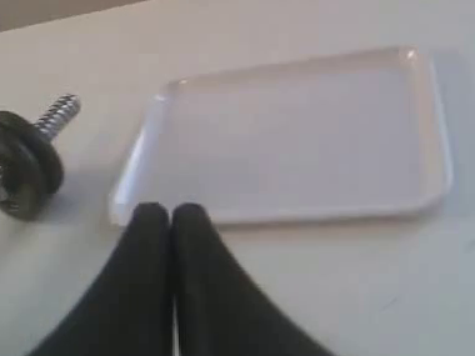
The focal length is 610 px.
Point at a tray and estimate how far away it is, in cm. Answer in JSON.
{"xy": [295, 145], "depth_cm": 51.0}
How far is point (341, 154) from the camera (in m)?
0.48
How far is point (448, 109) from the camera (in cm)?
49.2
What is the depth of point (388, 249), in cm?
40.2
